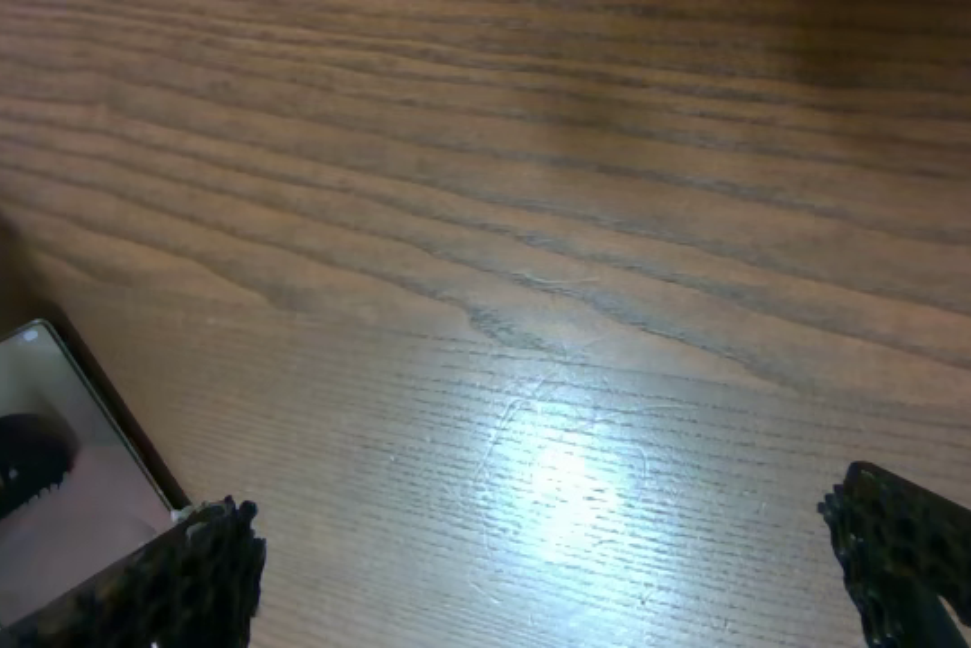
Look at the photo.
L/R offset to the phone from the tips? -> left 19.9 centimetres
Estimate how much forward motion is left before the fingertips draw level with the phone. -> 12.6 centimetres
